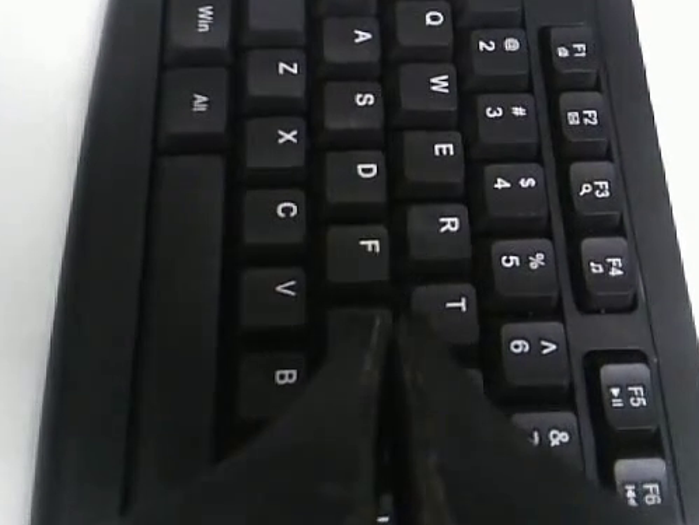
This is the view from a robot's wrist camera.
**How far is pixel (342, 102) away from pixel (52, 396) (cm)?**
9.3 cm

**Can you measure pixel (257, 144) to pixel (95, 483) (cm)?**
8.0 cm

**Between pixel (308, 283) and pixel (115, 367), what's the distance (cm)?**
4.5 cm

